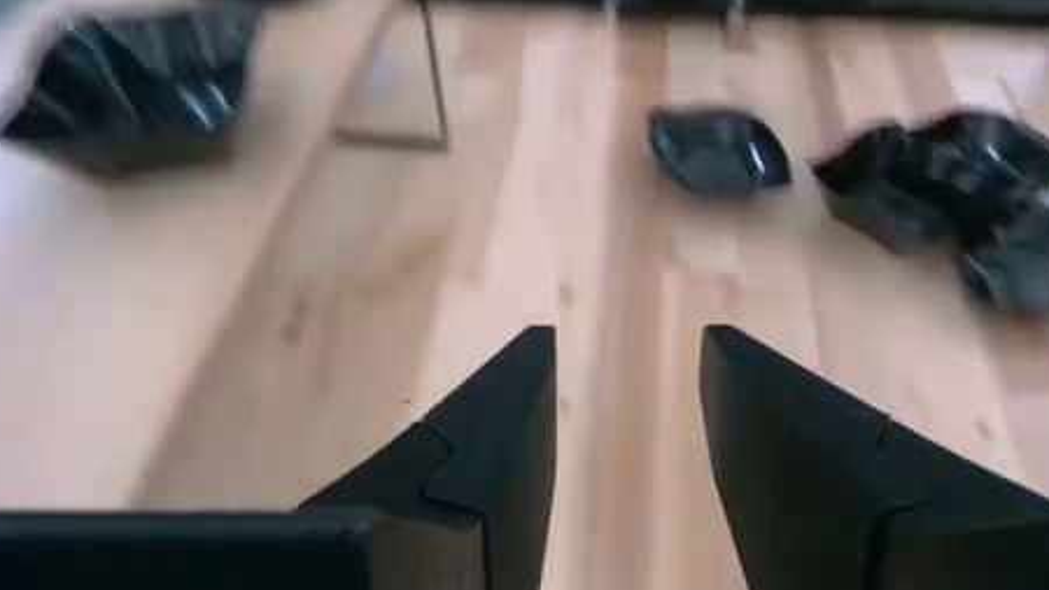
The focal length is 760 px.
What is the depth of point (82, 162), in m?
0.292
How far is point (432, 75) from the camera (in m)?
0.613
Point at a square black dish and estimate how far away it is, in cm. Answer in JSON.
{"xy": [131, 106], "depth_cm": 30.0}
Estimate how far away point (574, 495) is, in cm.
36.8
